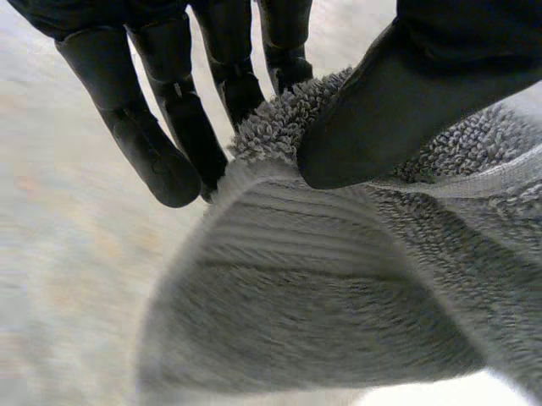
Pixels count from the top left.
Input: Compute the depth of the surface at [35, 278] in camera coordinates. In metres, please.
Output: 0.493 metres.
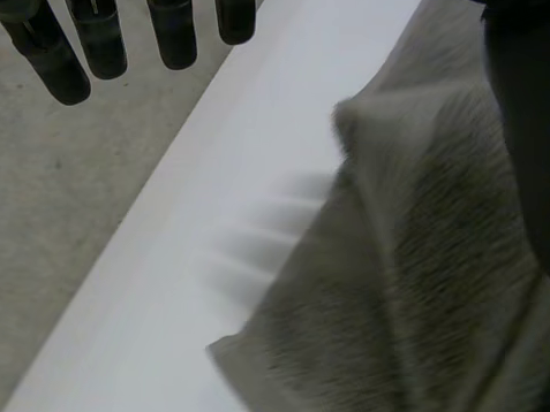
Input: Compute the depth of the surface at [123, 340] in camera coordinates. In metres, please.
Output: 0.340 metres.
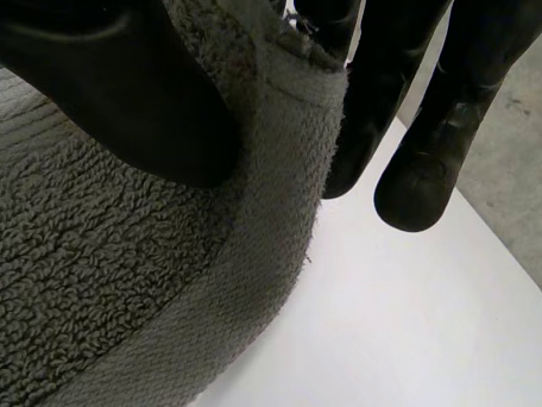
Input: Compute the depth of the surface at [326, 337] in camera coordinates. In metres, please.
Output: 0.249 metres.
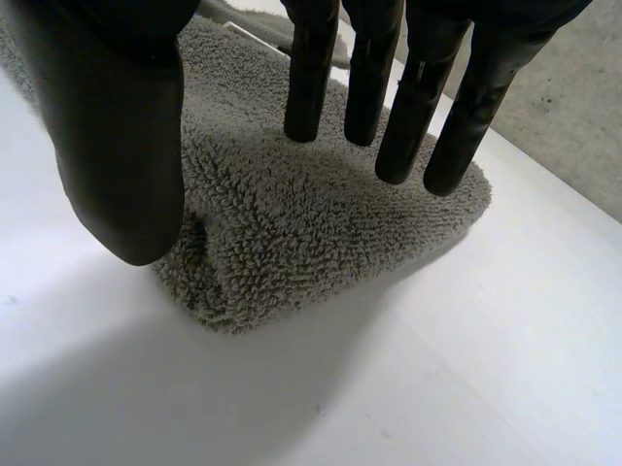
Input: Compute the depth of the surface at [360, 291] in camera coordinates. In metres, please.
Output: 0.177 metres.
